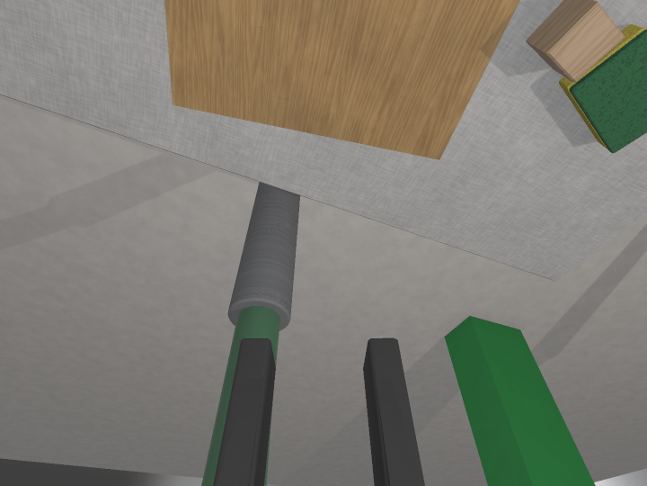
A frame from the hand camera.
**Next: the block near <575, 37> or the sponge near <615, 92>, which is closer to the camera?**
The block

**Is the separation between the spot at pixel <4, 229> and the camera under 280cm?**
Yes

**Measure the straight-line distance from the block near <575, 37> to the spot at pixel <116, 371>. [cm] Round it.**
~240cm

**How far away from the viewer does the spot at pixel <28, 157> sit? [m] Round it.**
~1.05m

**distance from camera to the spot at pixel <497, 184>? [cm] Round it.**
~37cm

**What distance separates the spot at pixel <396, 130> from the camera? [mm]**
~323mm

